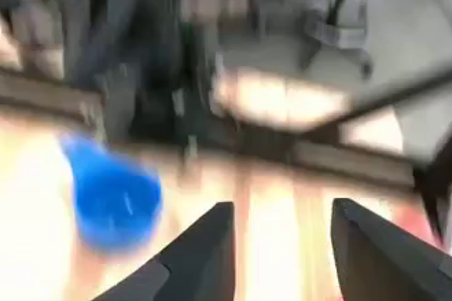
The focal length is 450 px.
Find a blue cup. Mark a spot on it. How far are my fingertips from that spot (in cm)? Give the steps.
Where the fingertips would meet: at (283, 219), depth ≈ 11.0 cm
Blue cup: at (117, 191), depth ≈ 42.9 cm
Forward = object depth − fingertip depth = 42.9 − 11.0 = 31.9 cm
Right of the fingertips ≈ -13.0 cm
Down from the fingertips ≈ 2.9 cm
Total distance = √(forward² + right² + down²) = √(31.9² + (-13.0)² + 2.9²) = 34.6 cm
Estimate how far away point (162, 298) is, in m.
0.06
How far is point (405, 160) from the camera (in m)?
0.59
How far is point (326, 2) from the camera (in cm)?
260.8
